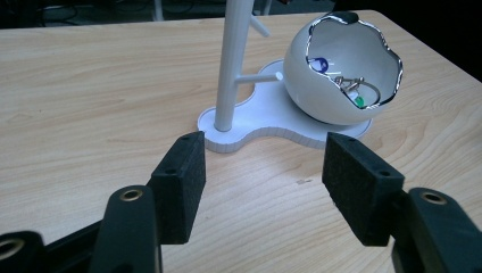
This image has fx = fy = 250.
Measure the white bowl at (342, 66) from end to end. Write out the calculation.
Actual span ≈ 12.2 cm
Endpoints: (307, 24), (372, 116)
Span in pixels = √((372 − 307)² + (116 − 24)²) = 113 px
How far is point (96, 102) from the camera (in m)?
0.289
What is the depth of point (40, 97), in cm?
28.0
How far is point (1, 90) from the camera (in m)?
0.277
